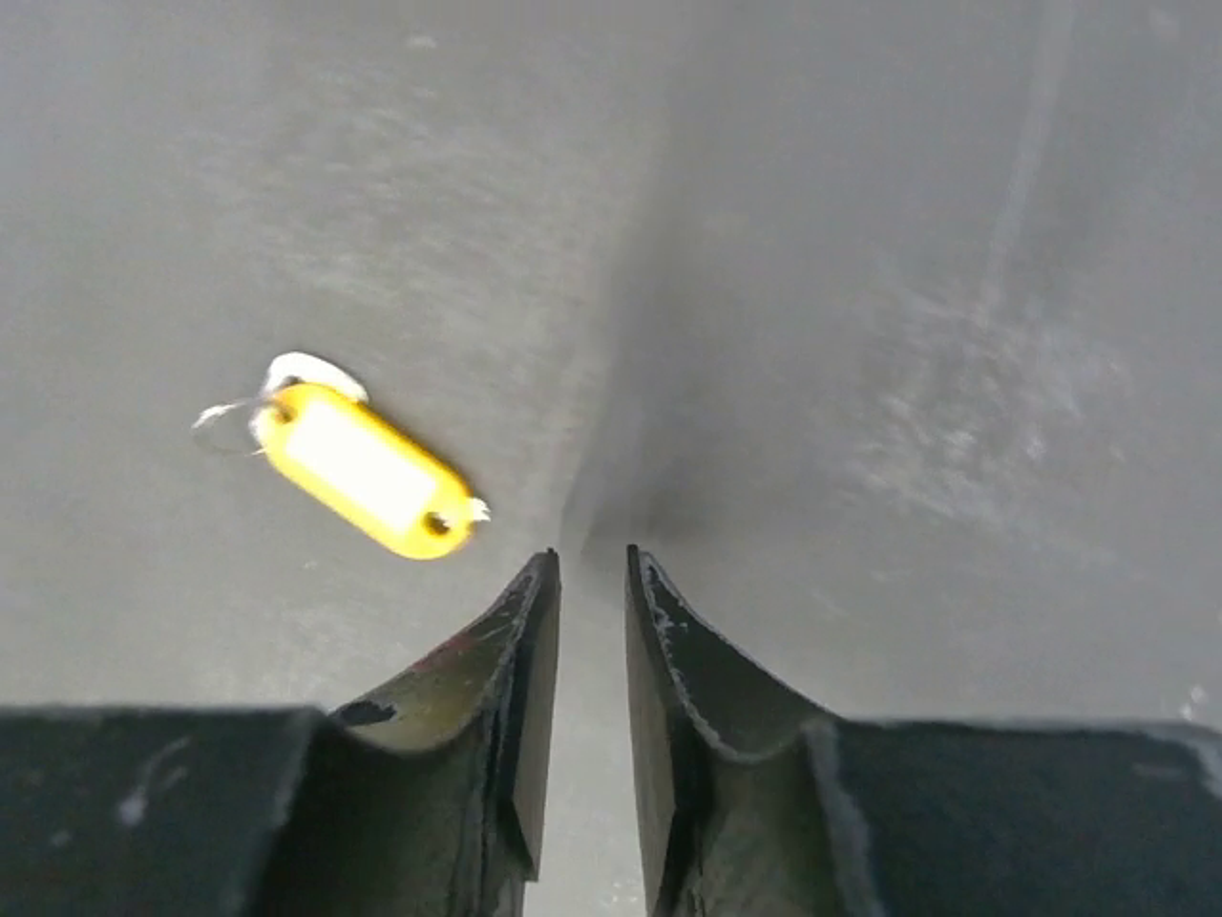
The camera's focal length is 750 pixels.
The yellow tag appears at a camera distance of 6.1 inches.
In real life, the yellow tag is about 1.9 inches long.
